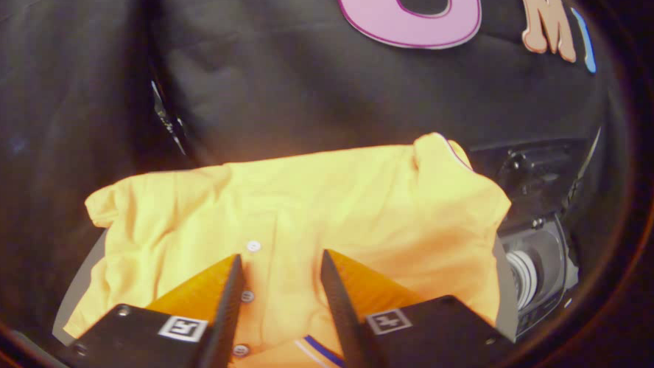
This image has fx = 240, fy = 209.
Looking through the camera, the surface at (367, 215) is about 18.2 cm away.
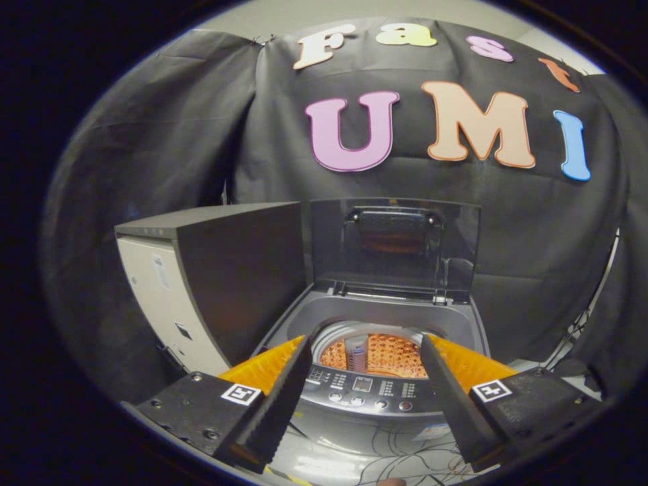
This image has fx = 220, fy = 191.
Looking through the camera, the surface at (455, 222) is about 35.6 cm away.
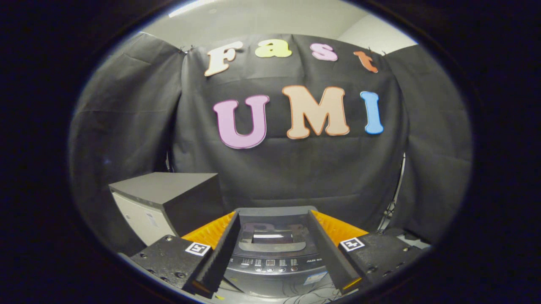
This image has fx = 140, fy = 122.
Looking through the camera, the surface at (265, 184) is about 69.9 cm away.
